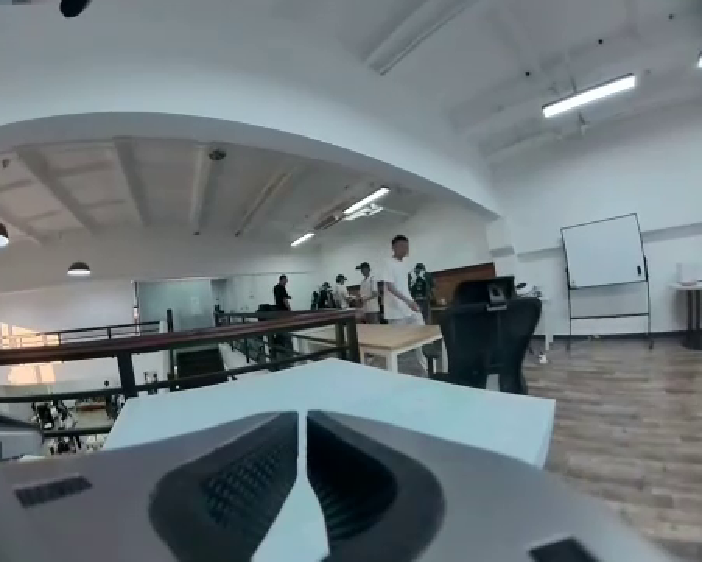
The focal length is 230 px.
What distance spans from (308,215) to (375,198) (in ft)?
7.282

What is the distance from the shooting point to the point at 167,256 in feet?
15.078

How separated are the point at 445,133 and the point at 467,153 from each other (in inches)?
23.92

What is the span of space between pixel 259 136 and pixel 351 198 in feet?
13.037

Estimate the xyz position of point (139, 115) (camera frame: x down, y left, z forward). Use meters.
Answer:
(-0.875, 1.010, 0.750)

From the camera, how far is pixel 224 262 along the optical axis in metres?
5.376

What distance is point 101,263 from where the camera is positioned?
355.7cm

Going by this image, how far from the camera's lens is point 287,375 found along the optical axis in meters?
0.947

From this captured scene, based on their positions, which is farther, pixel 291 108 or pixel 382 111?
pixel 382 111

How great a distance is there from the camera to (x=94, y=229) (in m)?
3.469

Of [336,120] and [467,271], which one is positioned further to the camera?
[467,271]

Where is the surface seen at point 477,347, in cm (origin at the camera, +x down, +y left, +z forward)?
(32.4, -64.1, 112.4)

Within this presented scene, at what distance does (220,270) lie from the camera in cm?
529.8

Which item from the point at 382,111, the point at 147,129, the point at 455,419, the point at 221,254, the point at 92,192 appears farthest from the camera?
the point at 221,254

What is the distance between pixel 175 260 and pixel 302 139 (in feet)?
17.009

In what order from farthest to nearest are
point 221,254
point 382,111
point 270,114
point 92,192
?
1. point 221,254
2. point 92,192
3. point 382,111
4. point 270,114

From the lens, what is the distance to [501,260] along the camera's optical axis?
384.7 centimetres

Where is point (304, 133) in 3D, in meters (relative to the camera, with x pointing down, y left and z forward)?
(-0.965, 0.268, 1.373)

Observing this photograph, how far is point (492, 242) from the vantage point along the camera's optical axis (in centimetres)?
385.1

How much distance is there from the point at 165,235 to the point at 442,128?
6.071 m

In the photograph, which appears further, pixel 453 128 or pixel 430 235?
pixel 430 235

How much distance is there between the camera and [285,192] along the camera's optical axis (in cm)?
457.4

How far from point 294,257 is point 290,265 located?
26.2 centimetres
